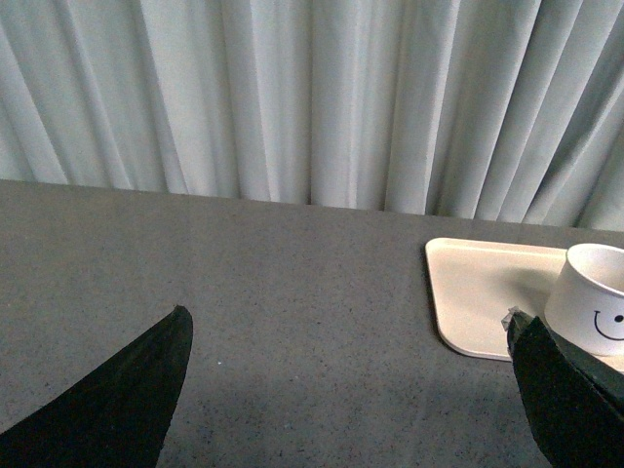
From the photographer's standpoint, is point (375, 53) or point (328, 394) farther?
point (375, 53)

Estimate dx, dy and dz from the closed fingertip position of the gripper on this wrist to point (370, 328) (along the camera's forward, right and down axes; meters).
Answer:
(0.334, 0.057, 0.078)

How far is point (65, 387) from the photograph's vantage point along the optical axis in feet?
1.175

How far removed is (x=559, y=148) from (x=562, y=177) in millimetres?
47

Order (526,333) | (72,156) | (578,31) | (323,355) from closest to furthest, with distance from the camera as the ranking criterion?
(526,333) < (323,355) < (578,31) < (72,156)

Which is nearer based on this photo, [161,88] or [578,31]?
[578,31]

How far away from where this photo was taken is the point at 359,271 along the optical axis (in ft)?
1.743

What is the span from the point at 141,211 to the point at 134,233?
8.4 centimetres

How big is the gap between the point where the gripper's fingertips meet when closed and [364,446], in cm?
26.2

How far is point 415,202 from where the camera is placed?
26.59 inches

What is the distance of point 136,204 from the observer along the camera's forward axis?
0.706 meters

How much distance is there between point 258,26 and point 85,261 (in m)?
0.409

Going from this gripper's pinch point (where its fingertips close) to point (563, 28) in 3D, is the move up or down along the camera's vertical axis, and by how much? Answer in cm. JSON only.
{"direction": "up", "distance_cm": 28.1}

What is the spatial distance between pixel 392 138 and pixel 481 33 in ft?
0.627

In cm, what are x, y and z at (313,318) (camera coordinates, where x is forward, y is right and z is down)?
(44.8, 0.2, 9.0)

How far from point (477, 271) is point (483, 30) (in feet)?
1.071

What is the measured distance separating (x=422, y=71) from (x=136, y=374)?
1.885ft

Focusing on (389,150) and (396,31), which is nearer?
(396,31)

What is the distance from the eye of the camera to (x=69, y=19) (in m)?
0.560

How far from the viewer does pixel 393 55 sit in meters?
0.573

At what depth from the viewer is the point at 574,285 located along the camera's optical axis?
1.291ft

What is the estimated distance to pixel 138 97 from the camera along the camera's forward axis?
2.122ft

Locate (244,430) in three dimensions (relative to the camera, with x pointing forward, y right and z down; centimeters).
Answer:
(32.5, -5.7, 16.0)

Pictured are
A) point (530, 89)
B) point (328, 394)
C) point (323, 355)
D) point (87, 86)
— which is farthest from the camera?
point (87, 86)

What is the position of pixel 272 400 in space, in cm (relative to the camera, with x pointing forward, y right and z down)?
(35.1, -3.5, 14.5)

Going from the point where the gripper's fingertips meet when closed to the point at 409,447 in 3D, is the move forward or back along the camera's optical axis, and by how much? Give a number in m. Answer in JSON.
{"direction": "forward", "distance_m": 0.214}

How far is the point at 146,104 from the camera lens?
2.130ft
